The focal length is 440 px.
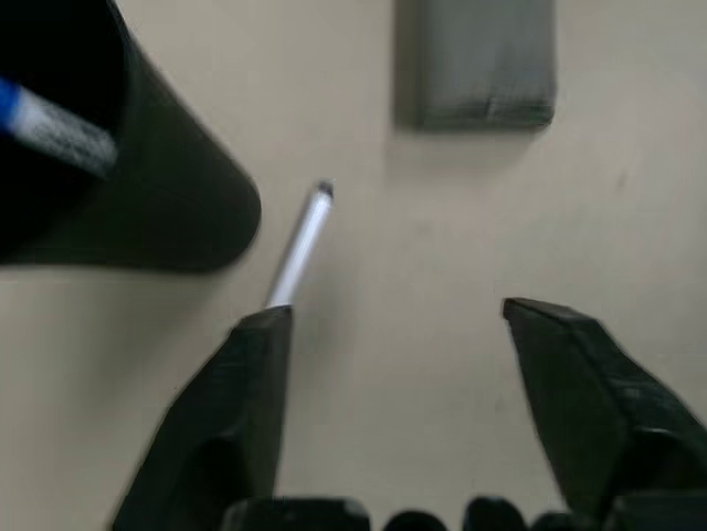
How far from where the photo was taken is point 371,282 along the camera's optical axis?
0.630 feet

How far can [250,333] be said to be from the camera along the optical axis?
79mm

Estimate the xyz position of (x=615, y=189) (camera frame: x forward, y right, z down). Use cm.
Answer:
(18.2, 11.1, -3.3)

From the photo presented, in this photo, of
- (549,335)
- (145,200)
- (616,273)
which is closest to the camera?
(549,335)

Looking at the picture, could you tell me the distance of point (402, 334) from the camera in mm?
189

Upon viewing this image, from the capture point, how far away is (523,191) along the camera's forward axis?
185mm

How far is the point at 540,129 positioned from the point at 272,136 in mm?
118

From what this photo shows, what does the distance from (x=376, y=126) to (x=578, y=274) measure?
0.108m

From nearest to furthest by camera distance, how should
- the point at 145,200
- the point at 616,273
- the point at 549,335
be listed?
the point at 549,335
the point at 145,200
the point at 616,273

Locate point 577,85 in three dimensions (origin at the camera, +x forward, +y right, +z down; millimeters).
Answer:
(183, 95, -77)

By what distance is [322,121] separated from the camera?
0.196 m

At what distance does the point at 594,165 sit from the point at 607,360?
0.142m

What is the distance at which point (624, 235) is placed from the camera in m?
0.181

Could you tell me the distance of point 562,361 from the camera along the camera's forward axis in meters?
0.076

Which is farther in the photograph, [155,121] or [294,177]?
[294,177]

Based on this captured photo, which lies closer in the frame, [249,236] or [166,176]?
[166,176]

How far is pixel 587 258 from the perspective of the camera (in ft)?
0.599

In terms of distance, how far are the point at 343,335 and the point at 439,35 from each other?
13.1 cm

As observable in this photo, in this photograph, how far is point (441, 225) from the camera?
18.9 cm

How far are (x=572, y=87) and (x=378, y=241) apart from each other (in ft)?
0.346

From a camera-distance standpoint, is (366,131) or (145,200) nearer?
(145,200)

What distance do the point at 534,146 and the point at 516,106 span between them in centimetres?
1.9

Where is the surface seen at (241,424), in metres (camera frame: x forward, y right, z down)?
(0.061, -0.016, 0.022)
